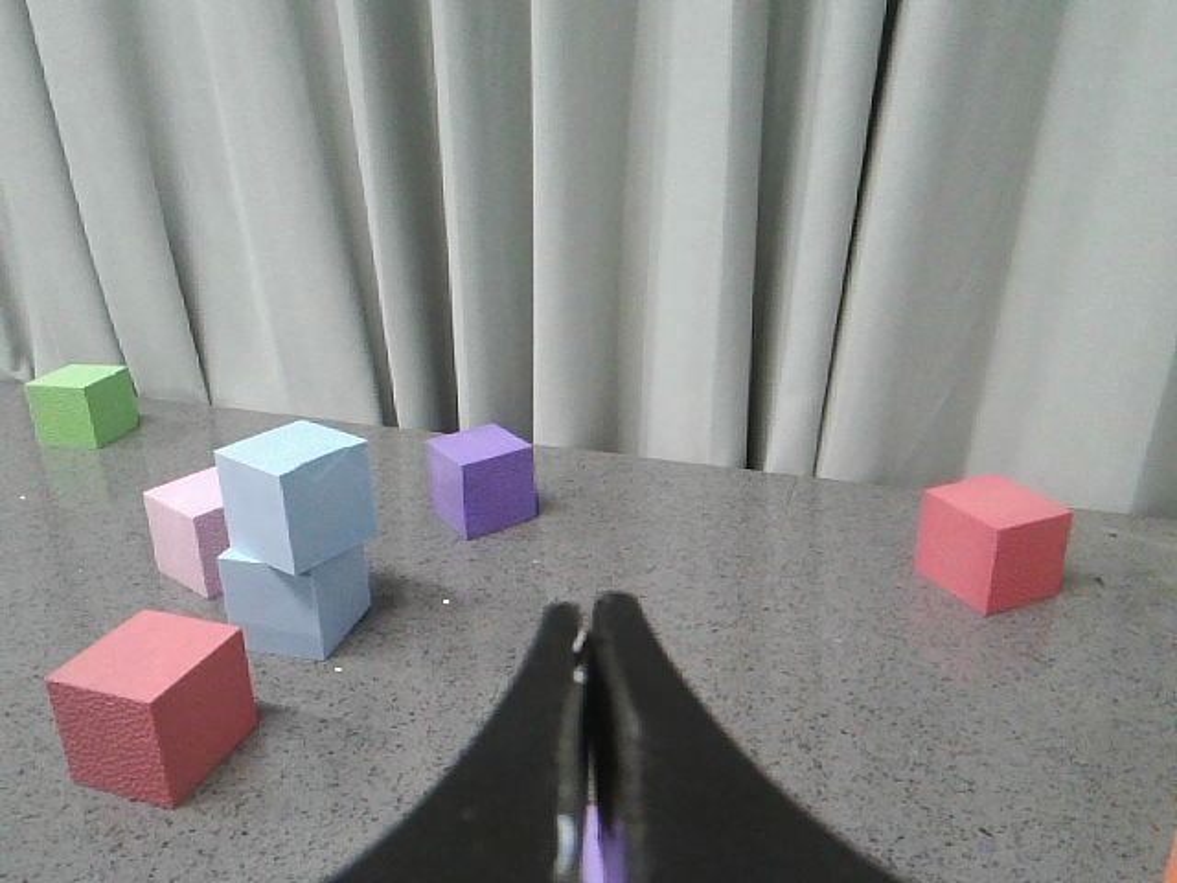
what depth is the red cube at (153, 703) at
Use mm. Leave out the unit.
404
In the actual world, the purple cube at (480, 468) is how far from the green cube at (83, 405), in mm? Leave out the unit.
413
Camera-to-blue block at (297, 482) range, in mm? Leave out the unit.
485
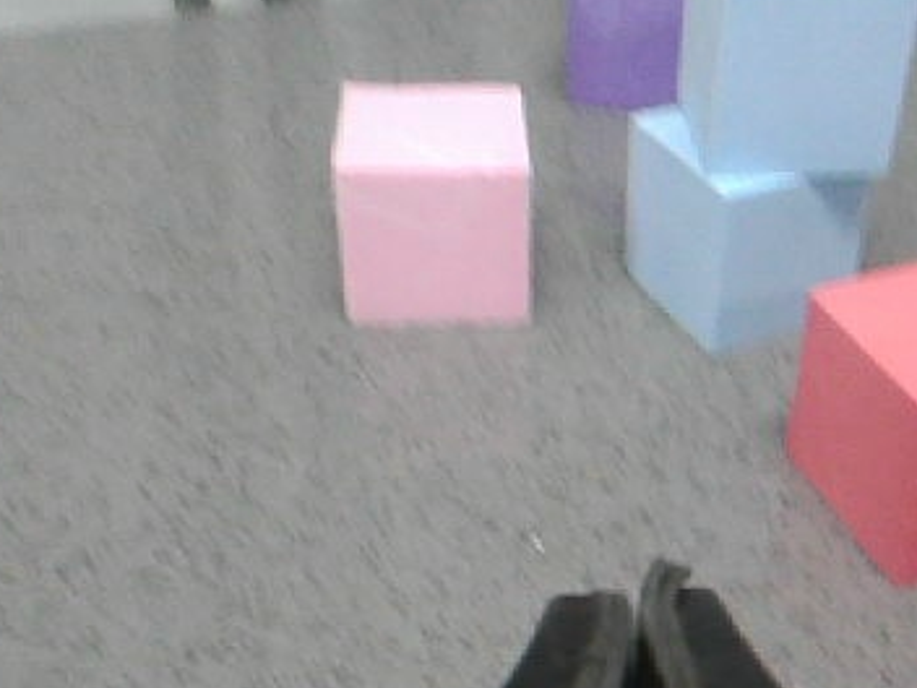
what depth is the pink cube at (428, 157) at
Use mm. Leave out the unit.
411
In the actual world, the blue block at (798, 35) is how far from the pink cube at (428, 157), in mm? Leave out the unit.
123
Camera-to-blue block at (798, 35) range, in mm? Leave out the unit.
379
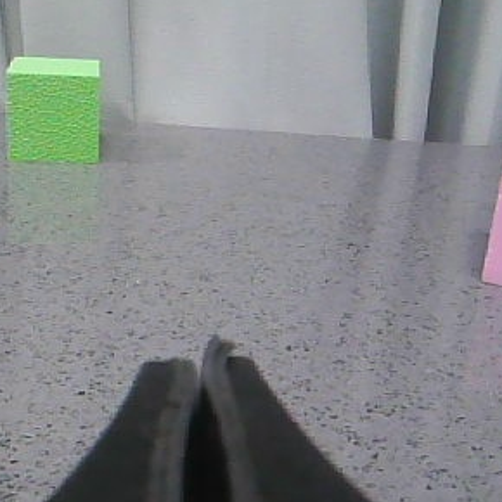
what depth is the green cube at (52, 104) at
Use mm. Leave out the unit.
559
